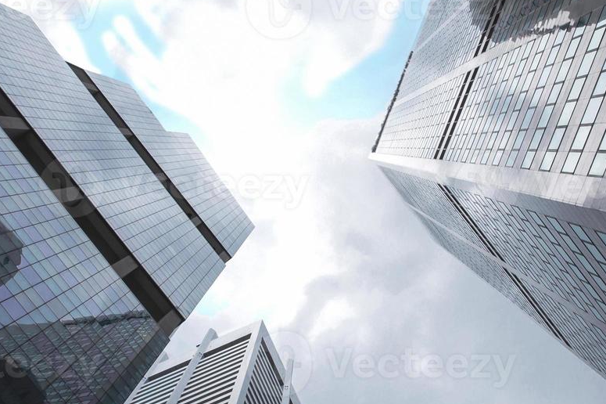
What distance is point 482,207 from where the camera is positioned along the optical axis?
49.5 m

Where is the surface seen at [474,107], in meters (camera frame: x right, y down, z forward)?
(17.30, -9.41, 51.67)

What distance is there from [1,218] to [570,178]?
3462cm

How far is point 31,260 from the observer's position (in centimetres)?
3639

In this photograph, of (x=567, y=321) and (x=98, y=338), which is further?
(x=567, y=321)

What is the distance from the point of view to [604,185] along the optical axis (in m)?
22.4

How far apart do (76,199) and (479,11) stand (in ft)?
166

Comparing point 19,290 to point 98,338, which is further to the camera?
point 98,338

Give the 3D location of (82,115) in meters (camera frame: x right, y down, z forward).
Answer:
(-25.66, -10.10, 63.44)

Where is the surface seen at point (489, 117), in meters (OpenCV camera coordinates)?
(16.23, -7.22, 44.37)

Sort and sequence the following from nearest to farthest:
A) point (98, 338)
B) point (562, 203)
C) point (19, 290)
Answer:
point (562, 203), point (19, 290), point (98, 338)

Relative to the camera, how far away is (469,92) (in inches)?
2207

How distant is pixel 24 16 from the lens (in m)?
70.2

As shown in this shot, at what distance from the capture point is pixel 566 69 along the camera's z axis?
29.7m

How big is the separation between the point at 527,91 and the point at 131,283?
38.5 m

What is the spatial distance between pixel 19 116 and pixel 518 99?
1675 inches

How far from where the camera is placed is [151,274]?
5207 centimetres

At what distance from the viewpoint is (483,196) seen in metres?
44.1

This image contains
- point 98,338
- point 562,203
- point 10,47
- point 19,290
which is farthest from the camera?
point 10,47

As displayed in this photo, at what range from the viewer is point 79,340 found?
1507 inches

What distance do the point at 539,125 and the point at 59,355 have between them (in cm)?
3442

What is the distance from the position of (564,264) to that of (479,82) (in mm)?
23336

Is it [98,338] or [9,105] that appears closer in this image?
[98,338]
